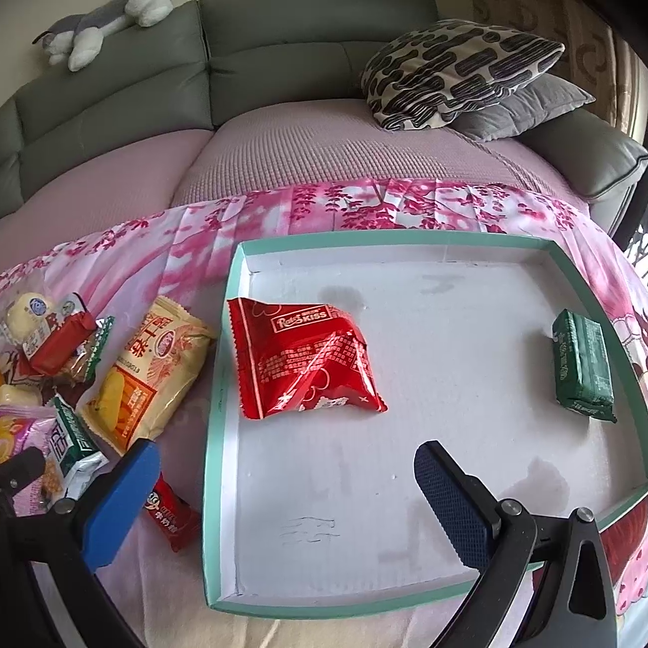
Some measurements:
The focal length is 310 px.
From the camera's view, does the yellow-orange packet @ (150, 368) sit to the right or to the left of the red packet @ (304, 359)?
Left.

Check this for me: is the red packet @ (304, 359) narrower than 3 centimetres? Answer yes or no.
No.

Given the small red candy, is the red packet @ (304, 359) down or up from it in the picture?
Up.

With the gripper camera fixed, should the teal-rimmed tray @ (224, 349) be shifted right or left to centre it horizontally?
Right.

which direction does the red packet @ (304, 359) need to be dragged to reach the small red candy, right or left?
Left.

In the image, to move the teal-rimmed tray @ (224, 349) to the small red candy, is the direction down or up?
Down.

